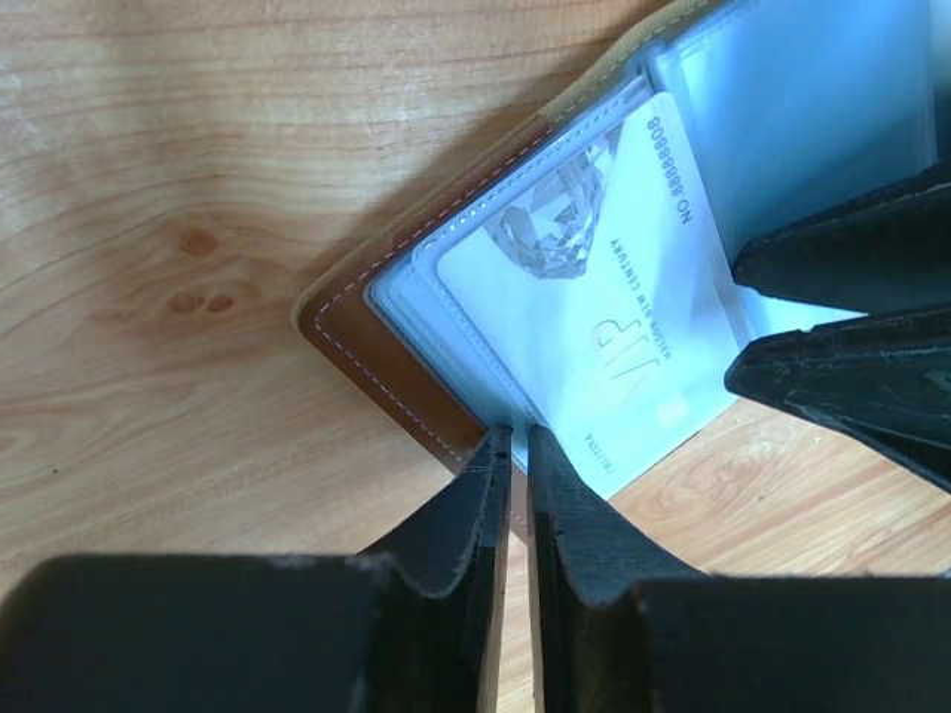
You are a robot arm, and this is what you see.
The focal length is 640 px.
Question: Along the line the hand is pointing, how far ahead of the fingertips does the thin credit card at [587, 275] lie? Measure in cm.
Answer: 1.5 centimeters

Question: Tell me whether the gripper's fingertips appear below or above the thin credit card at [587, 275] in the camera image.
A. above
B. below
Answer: B

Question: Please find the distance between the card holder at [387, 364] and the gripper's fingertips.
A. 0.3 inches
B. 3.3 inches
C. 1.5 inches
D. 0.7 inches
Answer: C

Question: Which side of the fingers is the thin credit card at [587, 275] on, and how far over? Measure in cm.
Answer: right 1.4 centimeters

